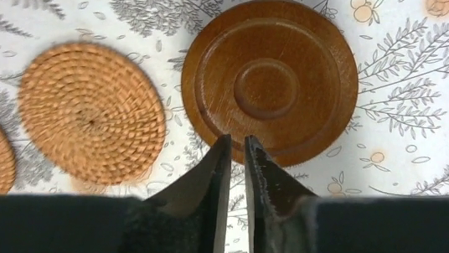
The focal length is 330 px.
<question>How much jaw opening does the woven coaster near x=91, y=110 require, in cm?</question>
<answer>Approximately 10.5 cm</answer>
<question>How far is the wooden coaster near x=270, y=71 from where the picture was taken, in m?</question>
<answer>Approximately 0.201 m</answer>
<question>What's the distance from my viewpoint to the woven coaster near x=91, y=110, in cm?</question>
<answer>Approximately 22.6 cm</answer>
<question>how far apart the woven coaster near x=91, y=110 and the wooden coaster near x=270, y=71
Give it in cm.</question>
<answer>Approximately 12.7 cm</answer>
